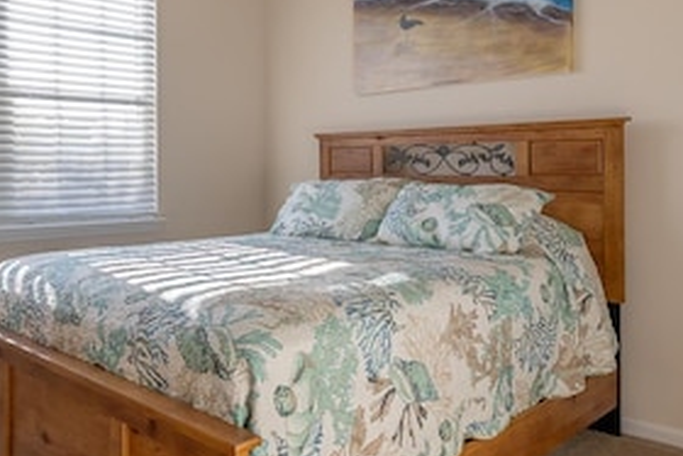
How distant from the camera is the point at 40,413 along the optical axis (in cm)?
195

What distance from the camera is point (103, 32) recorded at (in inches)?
131

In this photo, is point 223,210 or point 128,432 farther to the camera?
point 223,210

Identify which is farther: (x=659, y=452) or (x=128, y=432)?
(x=659, y=452)

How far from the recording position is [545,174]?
9.98ft

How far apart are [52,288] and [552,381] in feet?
5.67

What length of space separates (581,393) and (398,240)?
2.95 ft

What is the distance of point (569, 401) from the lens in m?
2.69

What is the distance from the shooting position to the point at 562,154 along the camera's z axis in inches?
118

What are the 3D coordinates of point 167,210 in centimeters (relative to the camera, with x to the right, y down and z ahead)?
(-103, -11, 376)

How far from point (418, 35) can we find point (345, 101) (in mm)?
610

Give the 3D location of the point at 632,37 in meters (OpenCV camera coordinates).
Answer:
(1.21, -0.82, 2.90)

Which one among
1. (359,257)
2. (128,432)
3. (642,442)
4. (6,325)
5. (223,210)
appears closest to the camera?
(128,432)

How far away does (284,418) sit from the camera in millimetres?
1487

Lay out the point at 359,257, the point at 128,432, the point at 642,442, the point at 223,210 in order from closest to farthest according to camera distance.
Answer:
the point at 128,432 < the point at 359,257 < the point at 642,442 < the point at 223,210

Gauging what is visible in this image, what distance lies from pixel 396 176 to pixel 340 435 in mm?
2123

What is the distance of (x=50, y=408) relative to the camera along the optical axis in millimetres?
1902

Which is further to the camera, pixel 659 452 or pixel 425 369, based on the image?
pixel 659 452

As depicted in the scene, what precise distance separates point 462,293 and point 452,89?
1600mm

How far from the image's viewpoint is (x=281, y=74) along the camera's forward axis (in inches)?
165

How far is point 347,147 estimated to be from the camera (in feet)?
12.3

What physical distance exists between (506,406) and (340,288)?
714 millimetres

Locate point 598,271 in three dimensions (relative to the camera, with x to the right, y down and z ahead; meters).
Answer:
(1.04, 0.16, 2.94)
